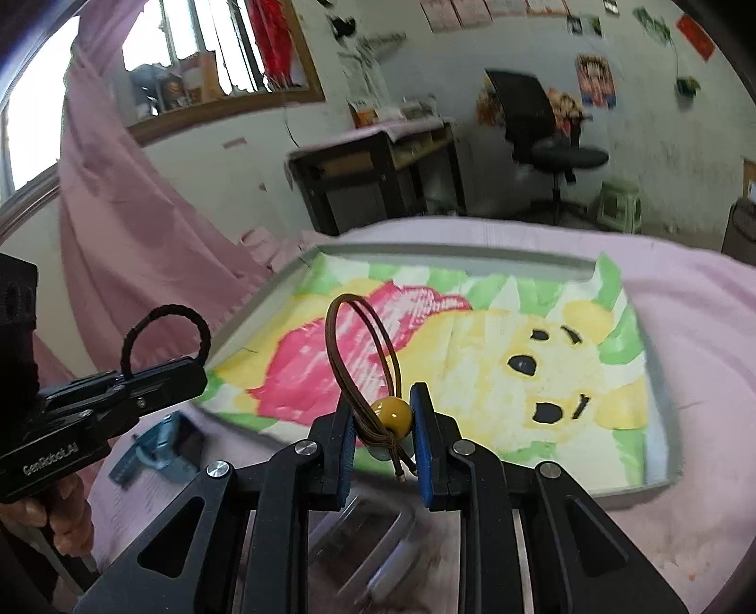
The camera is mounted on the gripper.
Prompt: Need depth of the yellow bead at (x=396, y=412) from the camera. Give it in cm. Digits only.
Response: 10.3

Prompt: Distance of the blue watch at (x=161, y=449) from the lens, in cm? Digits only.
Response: 14.0

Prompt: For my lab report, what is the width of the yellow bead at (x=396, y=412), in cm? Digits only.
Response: 1.2

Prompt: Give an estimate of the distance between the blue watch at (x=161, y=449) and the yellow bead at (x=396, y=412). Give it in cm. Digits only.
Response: 16.7

